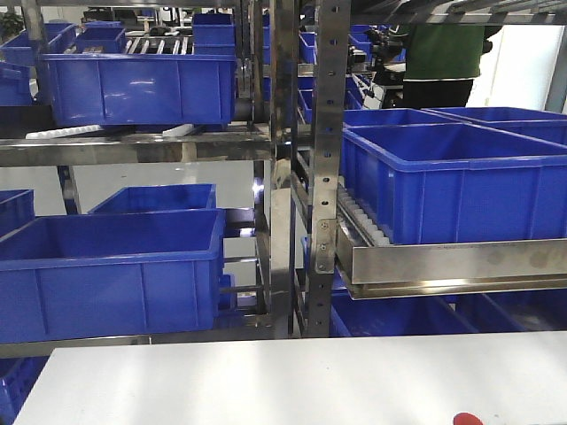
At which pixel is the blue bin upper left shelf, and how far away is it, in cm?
(120, 90), 110.8 cm
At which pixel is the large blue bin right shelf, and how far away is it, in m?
(441, 181), 0.746 m
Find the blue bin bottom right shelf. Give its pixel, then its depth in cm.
(493, 312), 132.6 cm
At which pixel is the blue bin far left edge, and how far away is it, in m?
(17, 204), 1.395 m
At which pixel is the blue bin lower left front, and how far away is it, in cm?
(78, 275), 84.5 cm
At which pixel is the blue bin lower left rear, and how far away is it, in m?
(158, 197), 1.565 m
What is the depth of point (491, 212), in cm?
77.2
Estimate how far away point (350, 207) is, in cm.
107.9
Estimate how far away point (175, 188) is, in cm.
159.8
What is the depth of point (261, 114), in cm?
143.6
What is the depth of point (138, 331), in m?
0.891
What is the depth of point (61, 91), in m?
1.094
